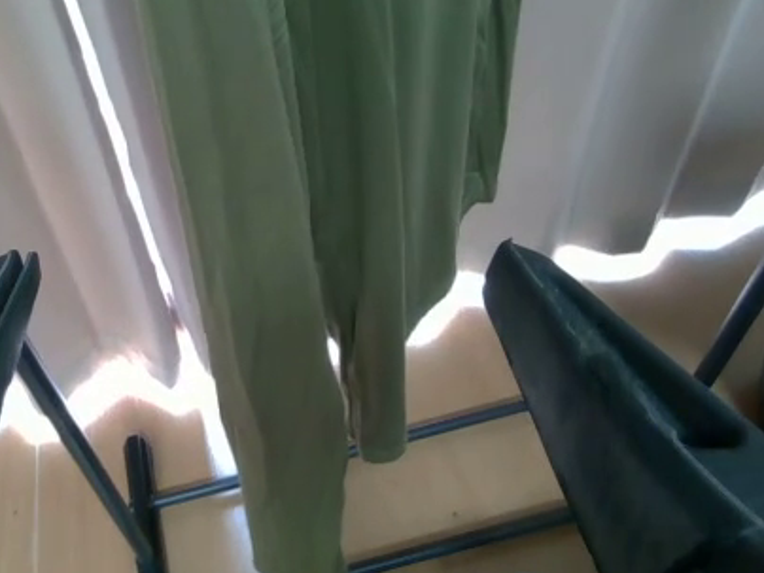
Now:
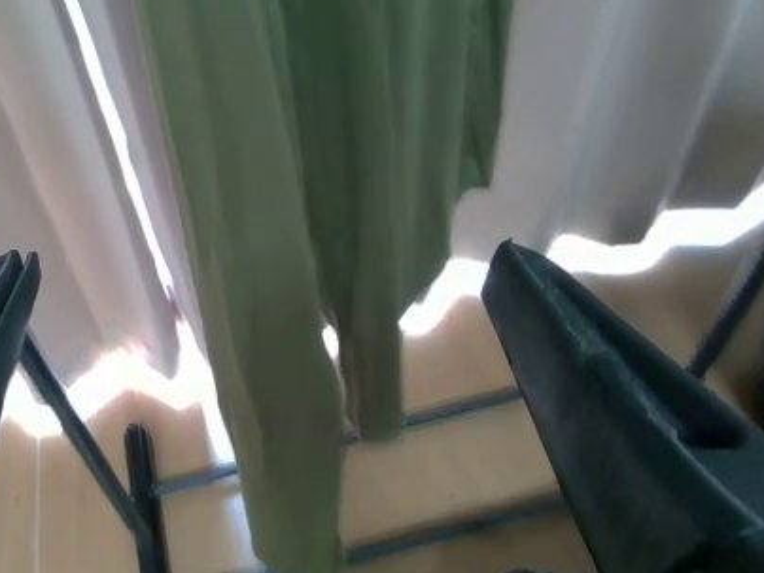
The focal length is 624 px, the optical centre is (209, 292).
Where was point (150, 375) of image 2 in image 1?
[150, 383]
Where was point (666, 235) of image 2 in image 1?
[665, 243]
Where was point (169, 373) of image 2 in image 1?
[169, 382]
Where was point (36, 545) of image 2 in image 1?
[35, 557]
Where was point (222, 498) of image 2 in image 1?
[223, 509]
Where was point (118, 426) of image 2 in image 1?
[117, 435]
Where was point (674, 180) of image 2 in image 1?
[671, 189]
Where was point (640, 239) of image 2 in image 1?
[640, 247]
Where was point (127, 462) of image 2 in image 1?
[126, 473]
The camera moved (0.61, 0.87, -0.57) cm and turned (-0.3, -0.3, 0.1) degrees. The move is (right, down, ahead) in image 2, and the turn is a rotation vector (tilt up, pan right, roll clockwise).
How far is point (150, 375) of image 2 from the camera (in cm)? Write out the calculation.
In image 1: (150, 383)
Lens distortion: small
Without the rotation = (150, 383) rotated by (0.3, 0.3, -0.1) degrees = (153, 380)
Disparity in y = 380 - 375 = 5 px, too small to triangulate
Depth ≈ 100.2 cm
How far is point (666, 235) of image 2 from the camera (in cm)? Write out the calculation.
In image 1: (665, 243)
Lens distortion: small
Without the rotation = (665, 243) rotated by (0.3, 0.3, -0.1) degrees = (670, 239)
Disparity in x = 670 - 666 = 4 px, too small to triangulate
Depth ≈ 97.1 cm
